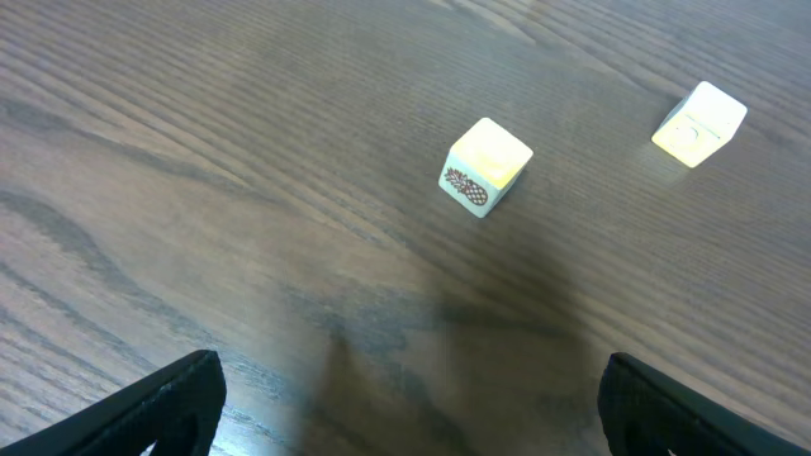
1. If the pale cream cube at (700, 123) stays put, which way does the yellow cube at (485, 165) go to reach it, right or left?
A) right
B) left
A)
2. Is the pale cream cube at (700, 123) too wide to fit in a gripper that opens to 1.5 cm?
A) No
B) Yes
B)
